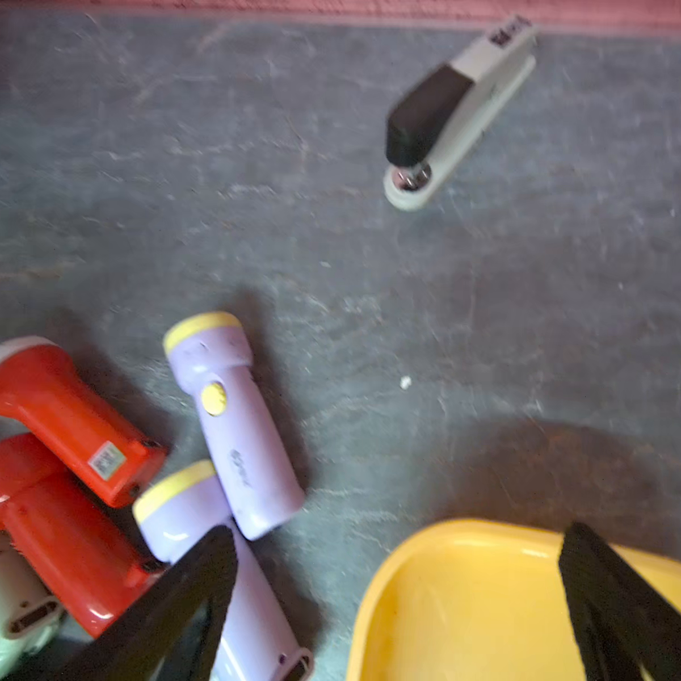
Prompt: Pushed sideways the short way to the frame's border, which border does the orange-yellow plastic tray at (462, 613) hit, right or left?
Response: Right

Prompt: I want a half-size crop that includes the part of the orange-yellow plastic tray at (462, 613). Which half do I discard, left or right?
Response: Left

